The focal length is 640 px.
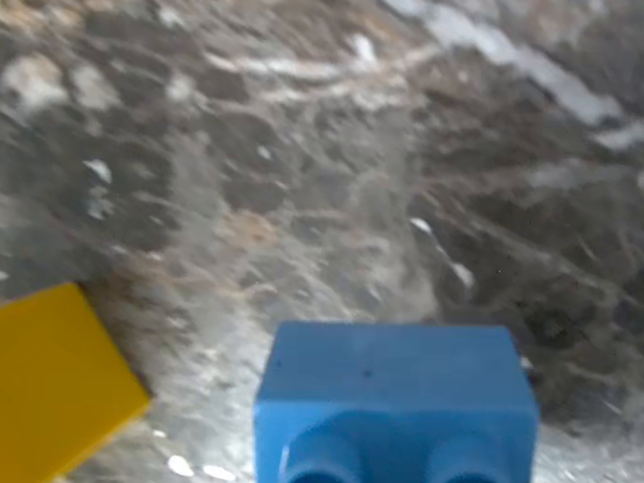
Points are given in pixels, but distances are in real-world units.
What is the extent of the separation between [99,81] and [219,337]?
5.7 centimetres

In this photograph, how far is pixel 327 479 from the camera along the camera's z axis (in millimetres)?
73

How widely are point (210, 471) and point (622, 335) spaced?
0.093 metres

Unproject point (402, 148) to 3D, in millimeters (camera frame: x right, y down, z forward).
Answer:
(16, -17, 126)

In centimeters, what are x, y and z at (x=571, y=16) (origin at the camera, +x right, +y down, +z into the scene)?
(4.6, -3.8, 11.4)

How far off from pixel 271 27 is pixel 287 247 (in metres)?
0.042

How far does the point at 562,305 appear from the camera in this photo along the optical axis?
0.122m

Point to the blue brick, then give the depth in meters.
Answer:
(391, 482), 0.072 meters

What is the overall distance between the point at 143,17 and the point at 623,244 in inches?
4.15

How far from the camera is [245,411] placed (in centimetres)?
14.5

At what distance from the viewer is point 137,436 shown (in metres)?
0.153

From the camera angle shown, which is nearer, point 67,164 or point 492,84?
point 492,84

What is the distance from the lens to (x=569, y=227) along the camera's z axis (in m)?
0.120

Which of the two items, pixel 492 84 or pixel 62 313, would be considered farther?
pixel 62 313

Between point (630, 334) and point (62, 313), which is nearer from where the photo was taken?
point (630, 334)

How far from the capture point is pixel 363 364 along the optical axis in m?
0.079

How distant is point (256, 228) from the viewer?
0.137 m

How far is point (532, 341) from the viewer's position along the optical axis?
0.410 feet
